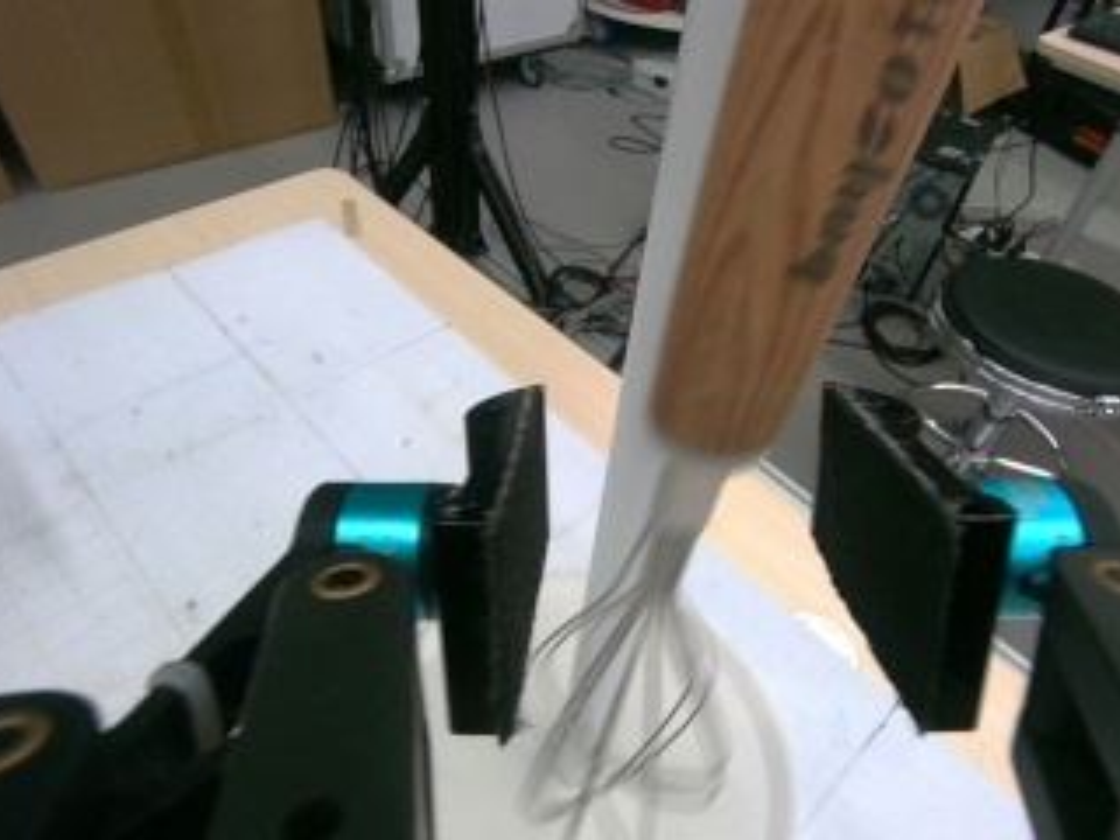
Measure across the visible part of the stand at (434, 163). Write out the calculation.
True size ≈ 23.6 cm
Edges: (378, 178), (487, 150)
Size in pixels = √((487 - 378)² + (178 - 150)²) = 113 px
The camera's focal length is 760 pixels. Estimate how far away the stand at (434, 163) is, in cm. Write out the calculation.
Distance from the camera = focal length × true size / size in pixels = 760 × 23.6 / 113 = 158.7 cm
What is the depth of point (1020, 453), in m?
1.47
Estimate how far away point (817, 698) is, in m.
0.40
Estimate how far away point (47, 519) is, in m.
0.44
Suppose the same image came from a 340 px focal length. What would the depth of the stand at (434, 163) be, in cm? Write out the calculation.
Distance from the camera = focal length × true size / size in pixels = 340 × 23.6 / 113 = 71.0 cm
